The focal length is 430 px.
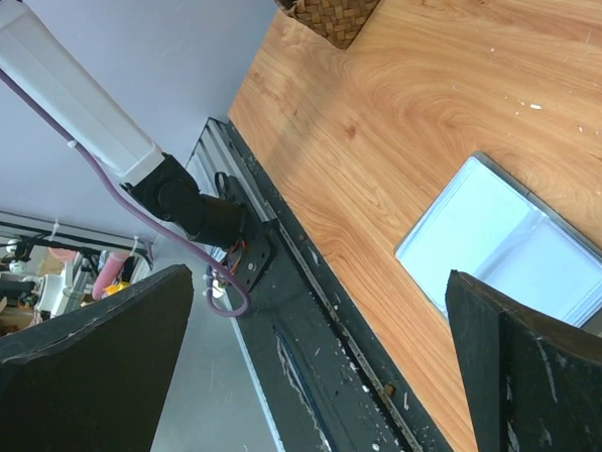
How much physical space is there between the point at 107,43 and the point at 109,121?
30.2 cm

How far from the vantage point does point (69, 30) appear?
664mm

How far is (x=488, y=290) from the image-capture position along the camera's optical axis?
11.3cm

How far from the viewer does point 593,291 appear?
0.682ft

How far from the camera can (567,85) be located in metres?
0.27

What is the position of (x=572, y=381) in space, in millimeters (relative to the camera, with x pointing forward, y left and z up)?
(66, -44, -25)

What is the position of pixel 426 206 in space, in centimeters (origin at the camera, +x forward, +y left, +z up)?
(34.3, -10.1, 1.6)

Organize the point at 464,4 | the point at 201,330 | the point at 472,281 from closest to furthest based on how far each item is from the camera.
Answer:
the point at 472,281 < the point at 464,4 < the point at 201,330

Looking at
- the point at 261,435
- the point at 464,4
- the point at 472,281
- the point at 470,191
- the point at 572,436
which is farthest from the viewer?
the point at 261,435

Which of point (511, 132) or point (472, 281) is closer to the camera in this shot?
point (472, 281)

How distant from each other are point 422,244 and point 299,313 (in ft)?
0.58

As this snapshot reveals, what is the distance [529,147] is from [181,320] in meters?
0.25

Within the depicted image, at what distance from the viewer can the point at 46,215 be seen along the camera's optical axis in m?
0.81

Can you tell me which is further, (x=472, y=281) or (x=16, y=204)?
(x=16, y=204)

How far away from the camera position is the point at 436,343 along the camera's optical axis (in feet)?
1.00

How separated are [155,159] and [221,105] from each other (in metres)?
0.35

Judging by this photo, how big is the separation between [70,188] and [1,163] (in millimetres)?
103

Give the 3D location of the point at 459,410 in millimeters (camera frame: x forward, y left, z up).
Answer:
(278, -105, -122)

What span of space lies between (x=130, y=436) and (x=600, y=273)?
0.22 m

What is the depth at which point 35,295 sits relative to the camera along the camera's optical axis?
139.8cm

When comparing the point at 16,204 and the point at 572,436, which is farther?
the point at 16,204

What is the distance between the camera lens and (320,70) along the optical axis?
1.755 feet

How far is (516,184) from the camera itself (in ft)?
0.91
